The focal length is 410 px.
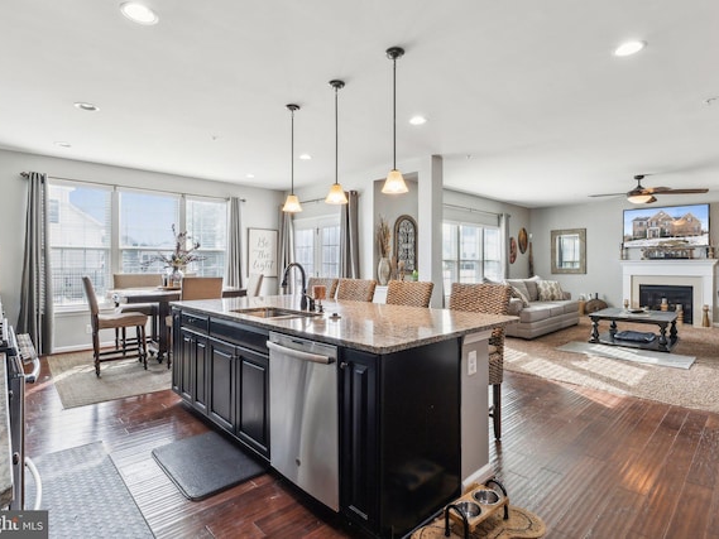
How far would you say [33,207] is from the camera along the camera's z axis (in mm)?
5114

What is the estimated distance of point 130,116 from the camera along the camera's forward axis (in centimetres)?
385

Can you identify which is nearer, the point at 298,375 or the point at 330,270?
the point at 298,375

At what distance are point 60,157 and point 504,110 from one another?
5.45 metres

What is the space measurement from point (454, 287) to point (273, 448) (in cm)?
176

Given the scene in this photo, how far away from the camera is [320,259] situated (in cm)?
703

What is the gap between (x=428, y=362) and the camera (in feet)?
6.26

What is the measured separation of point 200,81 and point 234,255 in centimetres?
406

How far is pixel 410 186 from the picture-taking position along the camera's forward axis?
21.9 feet

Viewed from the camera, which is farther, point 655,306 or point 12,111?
point 655,306

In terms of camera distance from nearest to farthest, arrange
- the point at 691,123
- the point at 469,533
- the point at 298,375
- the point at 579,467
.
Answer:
the point at 469,533 < the point at 298,375 < the point at 579,467 < the point at 691,123

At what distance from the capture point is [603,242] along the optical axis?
896 cm

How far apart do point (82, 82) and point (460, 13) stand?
2808 millimetres

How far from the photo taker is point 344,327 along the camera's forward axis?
2152 mm

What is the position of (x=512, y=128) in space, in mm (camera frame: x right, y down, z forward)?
(1570, -1451, 4154)

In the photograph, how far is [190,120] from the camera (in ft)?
13.0

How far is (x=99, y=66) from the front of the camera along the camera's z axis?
2.87 m

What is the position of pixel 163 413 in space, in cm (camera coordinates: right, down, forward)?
(-157, 115, 328)

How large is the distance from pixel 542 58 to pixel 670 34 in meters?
0.70

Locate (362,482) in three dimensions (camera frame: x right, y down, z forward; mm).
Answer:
(12, 929, 1771)

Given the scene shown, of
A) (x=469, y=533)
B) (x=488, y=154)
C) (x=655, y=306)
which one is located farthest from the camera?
(x=655, y=306)

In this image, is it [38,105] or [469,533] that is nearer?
[469,533]

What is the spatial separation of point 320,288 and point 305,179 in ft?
14.0
